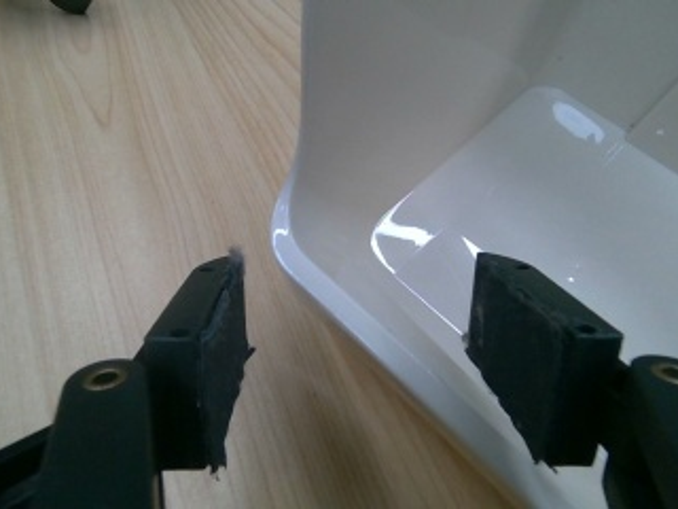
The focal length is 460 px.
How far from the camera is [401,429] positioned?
145mm

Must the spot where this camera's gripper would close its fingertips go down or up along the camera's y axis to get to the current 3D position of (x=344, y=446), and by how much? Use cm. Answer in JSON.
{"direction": "down", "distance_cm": 5.3}

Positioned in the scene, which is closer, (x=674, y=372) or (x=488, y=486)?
(x=674, y=372)

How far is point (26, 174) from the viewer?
7.02 inches

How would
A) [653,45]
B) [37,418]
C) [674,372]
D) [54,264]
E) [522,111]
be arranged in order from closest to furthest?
1. [674,372]
2. [37,418]
3. [54,264]
4. [653,45]
5. [522,111]

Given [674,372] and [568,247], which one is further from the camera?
[568,247]

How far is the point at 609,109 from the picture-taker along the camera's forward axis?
0.677 feet

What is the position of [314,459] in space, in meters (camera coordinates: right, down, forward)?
(-0.007, 0.062, 0.140)

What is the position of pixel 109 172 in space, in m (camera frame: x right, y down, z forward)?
(-0.093, -0.033, 0.181)

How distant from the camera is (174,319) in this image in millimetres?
73

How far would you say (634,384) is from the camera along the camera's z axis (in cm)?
6.5

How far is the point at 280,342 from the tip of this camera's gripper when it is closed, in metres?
0.054

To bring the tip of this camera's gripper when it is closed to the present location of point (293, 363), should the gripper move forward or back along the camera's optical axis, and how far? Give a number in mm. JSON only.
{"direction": "forward", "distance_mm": 39}

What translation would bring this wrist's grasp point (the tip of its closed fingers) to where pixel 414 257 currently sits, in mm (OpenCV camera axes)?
(24, -5, 63)

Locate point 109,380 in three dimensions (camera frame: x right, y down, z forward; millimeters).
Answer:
(-33, 18, 64)

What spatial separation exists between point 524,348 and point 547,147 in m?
0.148

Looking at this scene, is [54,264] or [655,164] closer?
[54,264]

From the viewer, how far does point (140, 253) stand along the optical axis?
6.54 inches

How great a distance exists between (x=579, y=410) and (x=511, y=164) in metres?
0.144

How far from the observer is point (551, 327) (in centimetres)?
7.5

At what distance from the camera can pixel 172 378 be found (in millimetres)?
68

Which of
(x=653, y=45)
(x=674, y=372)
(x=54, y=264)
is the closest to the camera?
(x=674, y=372)

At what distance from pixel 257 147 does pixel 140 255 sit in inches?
2.54

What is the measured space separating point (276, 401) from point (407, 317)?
2.09 inches

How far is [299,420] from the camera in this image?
5.67 inches

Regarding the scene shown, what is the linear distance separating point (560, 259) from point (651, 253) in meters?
0.036

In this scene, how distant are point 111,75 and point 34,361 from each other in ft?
0.431
